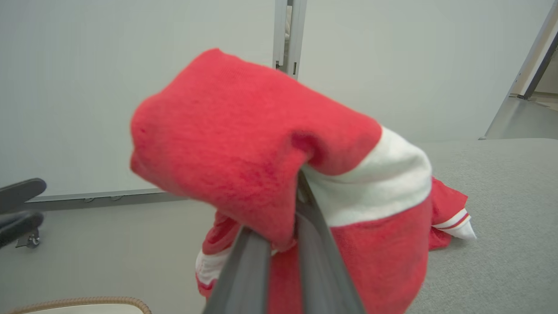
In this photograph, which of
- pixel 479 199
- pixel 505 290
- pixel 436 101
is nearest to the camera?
pixel 505 290

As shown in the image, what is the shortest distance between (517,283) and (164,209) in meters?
0.866

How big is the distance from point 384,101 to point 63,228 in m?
1.136

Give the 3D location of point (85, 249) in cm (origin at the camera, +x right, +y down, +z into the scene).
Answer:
(-55.9, 26.9, 61.8)

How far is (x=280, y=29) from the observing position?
597 mm

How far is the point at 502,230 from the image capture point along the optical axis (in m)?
0.309

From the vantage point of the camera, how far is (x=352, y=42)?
64.9cm

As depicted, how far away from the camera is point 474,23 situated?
0.690 metres

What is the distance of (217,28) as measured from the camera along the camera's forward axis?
562 millimetres

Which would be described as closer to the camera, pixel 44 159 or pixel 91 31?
pixel 91 31

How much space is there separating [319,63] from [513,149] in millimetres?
562

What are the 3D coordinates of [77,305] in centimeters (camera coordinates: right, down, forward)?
(-36.0, 26.7, 37.6)

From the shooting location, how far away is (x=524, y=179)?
1.396 ft

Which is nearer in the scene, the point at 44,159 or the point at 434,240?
the point at 434,240

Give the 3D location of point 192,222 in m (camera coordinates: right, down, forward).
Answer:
(-0.289, 0.218, 0.738)

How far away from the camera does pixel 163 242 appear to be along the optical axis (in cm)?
66.3

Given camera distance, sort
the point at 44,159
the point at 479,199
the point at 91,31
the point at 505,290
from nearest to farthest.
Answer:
the point at 505,290 < the point at 479,199 < the point at 91,31 < the point at 44,159

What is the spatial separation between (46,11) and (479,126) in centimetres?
146.9

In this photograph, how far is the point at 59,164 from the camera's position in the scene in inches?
25.01

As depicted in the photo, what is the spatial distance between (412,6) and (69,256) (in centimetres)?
121.2

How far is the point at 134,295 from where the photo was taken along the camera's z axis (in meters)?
0.527

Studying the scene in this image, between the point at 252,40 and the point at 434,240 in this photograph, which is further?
the point at 252,40

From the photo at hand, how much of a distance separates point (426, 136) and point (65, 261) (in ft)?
4.200
